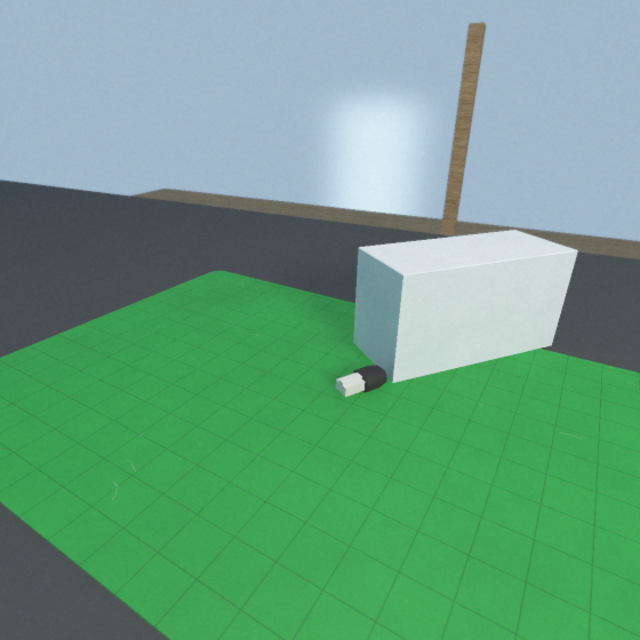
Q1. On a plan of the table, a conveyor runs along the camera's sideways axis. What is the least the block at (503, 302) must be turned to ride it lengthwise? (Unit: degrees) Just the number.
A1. 22

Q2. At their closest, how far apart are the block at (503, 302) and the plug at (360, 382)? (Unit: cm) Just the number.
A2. 0.6

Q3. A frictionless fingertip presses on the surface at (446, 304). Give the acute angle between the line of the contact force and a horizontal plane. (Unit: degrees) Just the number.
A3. 0

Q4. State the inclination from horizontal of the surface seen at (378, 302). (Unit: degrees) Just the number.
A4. 90

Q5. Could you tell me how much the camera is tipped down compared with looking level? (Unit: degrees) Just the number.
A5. 26

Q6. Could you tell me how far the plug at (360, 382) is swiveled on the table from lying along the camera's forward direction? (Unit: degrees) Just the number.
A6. 58

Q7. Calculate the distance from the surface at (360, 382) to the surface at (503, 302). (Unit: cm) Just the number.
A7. 11.6

